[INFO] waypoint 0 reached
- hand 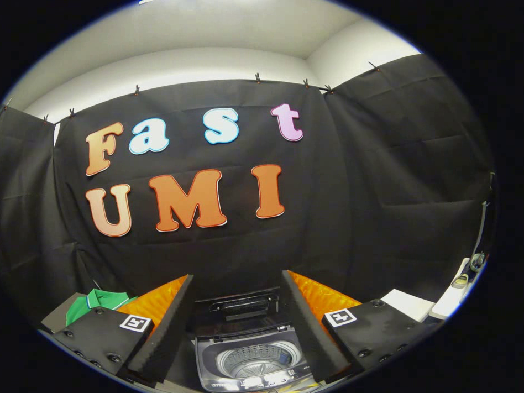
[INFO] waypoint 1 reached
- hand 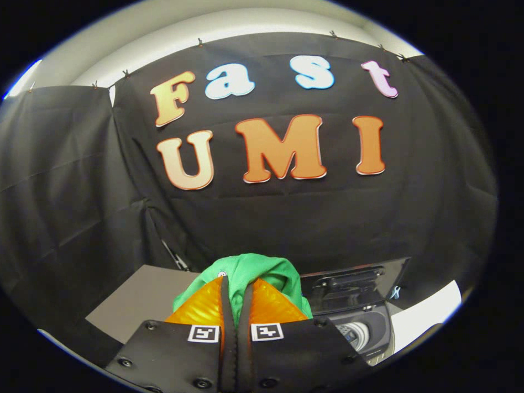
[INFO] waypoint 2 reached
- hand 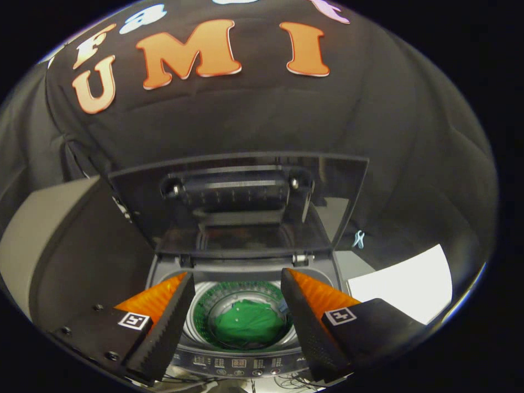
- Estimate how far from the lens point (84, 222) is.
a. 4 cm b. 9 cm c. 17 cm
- c.
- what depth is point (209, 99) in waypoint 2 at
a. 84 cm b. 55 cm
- b.
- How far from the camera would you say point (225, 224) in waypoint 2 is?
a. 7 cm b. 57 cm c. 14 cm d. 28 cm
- d.
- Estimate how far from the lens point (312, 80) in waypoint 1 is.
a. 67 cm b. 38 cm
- a.
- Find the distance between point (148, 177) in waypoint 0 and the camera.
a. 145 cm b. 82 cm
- b.
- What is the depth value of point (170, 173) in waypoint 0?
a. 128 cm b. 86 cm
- b.
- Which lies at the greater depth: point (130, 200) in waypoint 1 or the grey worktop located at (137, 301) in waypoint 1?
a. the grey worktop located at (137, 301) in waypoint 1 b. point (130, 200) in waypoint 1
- b.
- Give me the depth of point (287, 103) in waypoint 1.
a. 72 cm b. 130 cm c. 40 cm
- a.
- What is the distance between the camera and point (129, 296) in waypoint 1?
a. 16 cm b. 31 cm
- b.
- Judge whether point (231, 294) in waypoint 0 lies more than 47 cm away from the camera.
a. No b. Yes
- b.
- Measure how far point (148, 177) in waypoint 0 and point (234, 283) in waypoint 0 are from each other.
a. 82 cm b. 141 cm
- a.
